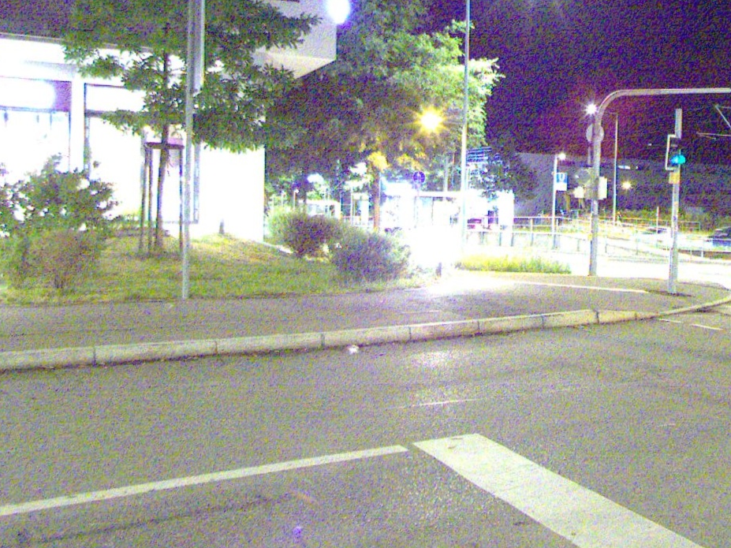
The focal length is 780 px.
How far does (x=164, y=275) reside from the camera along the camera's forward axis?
459 inches

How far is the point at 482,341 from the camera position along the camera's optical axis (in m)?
8.40

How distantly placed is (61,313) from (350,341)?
300 cm

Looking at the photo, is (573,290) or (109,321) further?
(573,290)

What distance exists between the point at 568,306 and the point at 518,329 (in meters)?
1.44

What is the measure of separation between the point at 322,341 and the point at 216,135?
7.12m

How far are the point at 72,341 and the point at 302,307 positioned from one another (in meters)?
2.82

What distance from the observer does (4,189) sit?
38.5 ft

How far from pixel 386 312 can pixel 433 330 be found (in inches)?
23.7

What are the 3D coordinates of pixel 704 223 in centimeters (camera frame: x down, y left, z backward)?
(-437, -3101, -6869)

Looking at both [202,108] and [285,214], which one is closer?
[202,108]

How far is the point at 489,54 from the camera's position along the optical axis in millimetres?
32009

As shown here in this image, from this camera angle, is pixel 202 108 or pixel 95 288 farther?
pixel 202 108

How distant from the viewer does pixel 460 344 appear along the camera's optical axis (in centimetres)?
815

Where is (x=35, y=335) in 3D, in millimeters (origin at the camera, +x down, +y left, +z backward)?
(520, 2946, -7291)

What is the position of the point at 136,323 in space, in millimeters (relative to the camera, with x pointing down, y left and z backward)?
(464, 2274, -8050)

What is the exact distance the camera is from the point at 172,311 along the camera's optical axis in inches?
344

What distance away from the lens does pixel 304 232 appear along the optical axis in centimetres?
1757

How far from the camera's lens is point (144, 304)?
29.4ft

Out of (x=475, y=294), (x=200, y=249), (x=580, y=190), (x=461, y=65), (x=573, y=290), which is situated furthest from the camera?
(x=461, y=65)

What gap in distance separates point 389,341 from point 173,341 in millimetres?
2186

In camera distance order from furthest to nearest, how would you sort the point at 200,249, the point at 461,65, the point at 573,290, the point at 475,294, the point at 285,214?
1. the point at 461,65
2. the point at 285,214
3. the point at 200,249
4. the point at 573,290
5. the point at 475,294

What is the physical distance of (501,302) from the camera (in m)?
10.3
